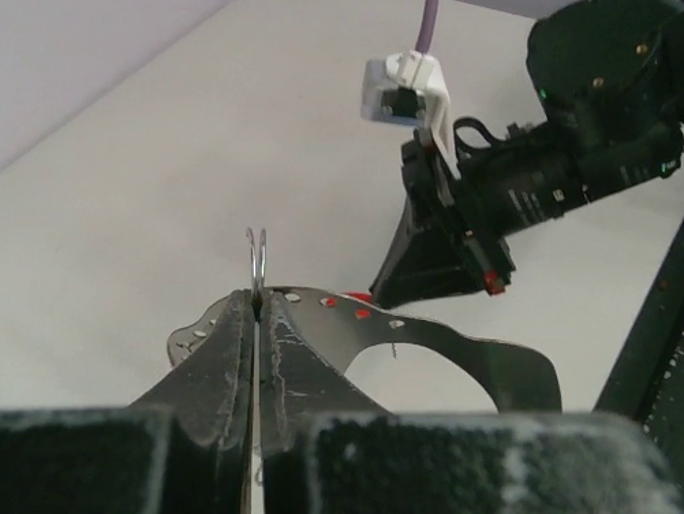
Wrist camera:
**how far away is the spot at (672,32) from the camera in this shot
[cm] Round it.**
28

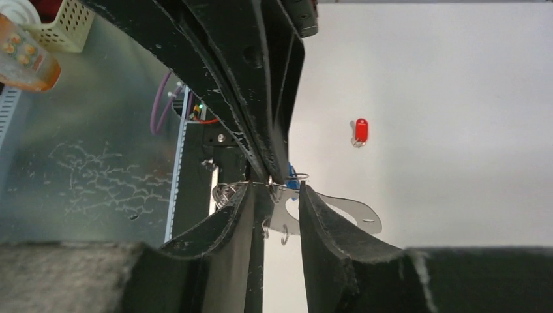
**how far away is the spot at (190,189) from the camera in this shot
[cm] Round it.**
49

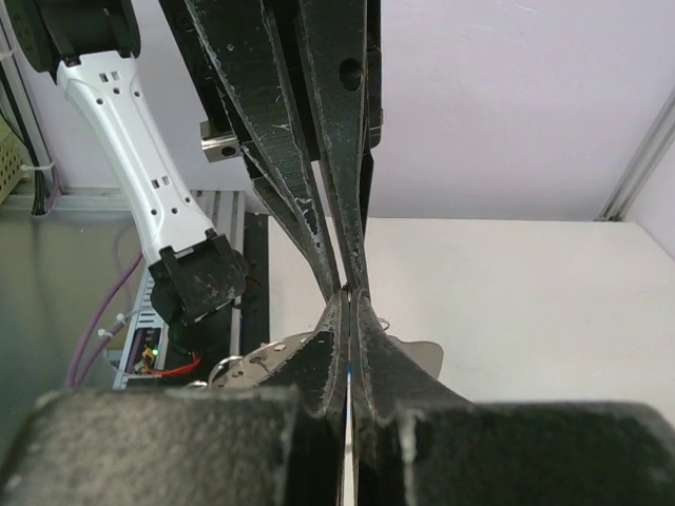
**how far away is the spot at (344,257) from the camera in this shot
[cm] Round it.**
15

